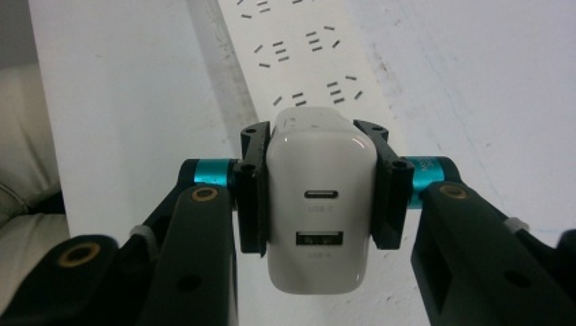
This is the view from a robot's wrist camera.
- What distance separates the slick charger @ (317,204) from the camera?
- The slick charger @ (317,204) sits 9.3 centimeters from the camera.
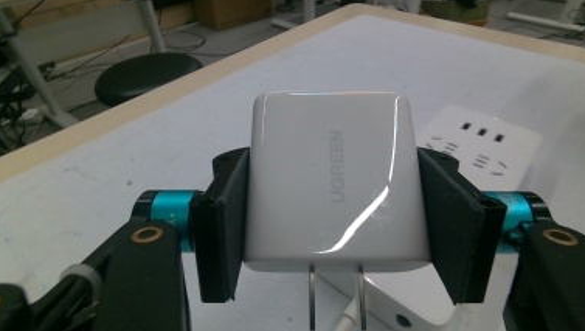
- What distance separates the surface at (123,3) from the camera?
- The surface at (123,3) sits 161.2 centimeters from the camera.
